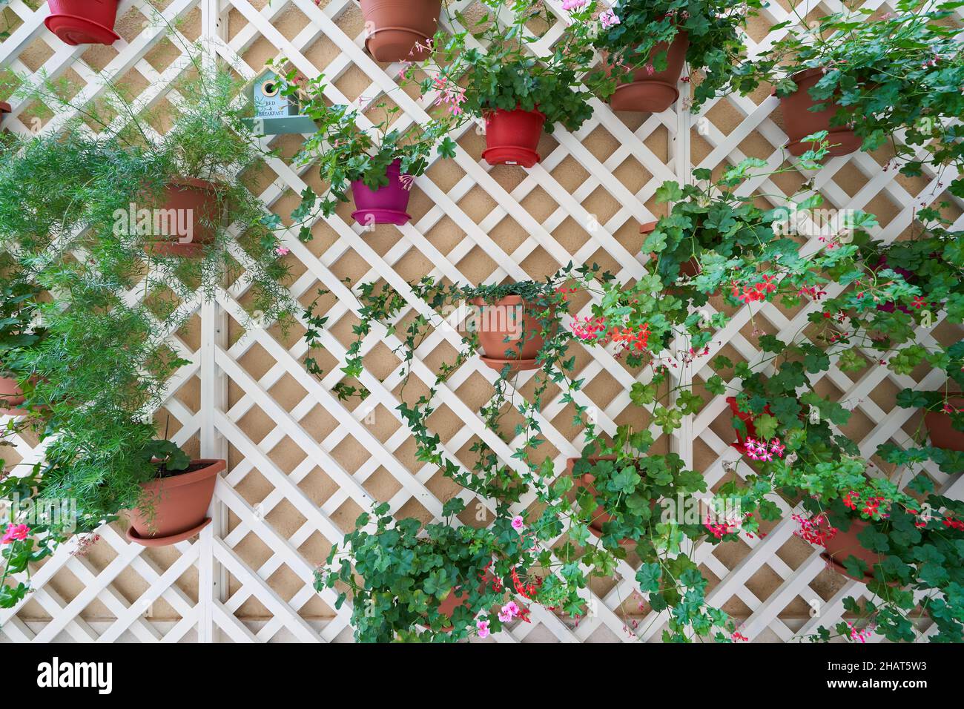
(1) How long is the pot saucer at [164, 539], measured along its longest visible side, in m? Digits only.
Solution: 0.182
(2) Does the width of the flowering potted plant at [362, 158] exceed 0.8 meters?
Solution: No
(3) What's the distance from my viewpoint to the small birdhouse, in m? Digits only.
Solution: 1.146
